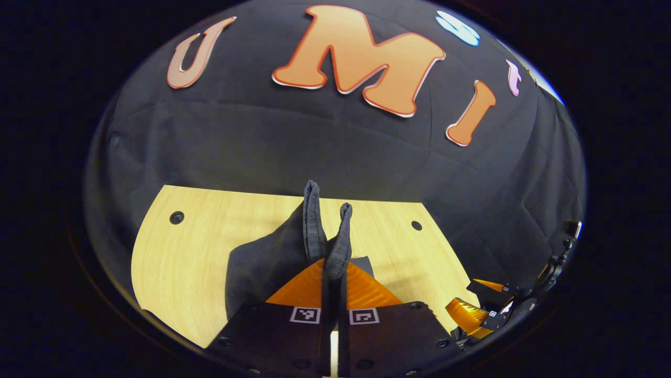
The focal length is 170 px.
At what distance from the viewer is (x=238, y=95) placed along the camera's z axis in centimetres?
27.9

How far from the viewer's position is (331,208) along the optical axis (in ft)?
2.031

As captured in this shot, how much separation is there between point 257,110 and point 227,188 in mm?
333

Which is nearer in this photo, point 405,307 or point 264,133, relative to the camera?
point 405,307

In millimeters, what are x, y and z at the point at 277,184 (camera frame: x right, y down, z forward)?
(-187, -29, 524)

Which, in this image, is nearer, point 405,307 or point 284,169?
point 405,307

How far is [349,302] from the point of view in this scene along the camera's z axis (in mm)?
81

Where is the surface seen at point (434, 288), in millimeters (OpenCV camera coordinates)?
(379, 413, 453)

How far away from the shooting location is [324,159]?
1.574ft

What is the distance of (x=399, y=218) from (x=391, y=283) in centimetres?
34.0

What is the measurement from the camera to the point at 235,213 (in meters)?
0.460

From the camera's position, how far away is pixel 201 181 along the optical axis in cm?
46.0

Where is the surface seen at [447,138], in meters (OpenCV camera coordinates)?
(0.405, -0.220, 0.474)

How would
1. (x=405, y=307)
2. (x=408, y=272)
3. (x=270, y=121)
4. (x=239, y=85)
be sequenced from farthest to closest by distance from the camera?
(x=408, y=272)
(x=270, y=121)
(x=239, y=85)
(x=405, y=307)

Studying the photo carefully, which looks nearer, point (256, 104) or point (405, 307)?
point (405, 307)

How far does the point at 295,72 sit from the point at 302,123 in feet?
0.499

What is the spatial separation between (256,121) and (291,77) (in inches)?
5.80

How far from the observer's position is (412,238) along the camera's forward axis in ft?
2.059

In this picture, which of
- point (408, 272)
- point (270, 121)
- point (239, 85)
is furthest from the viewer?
point (408, 272)

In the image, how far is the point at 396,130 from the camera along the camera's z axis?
1.422 ft

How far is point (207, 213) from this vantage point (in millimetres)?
417

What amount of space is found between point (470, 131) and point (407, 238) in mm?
559

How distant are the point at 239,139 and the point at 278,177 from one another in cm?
18.1
